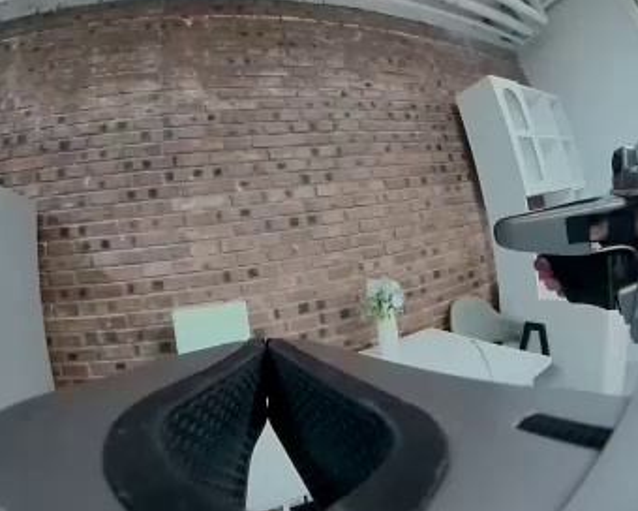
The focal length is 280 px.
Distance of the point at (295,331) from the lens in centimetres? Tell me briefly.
Maybe 113.3 centimetres.
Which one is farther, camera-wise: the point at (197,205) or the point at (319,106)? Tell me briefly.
That's the point at (319,106).
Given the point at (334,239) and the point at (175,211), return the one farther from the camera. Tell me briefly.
The point at (334,239) lies farther out.
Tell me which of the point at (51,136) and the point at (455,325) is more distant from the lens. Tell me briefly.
The point at (455,325) is the farther one.
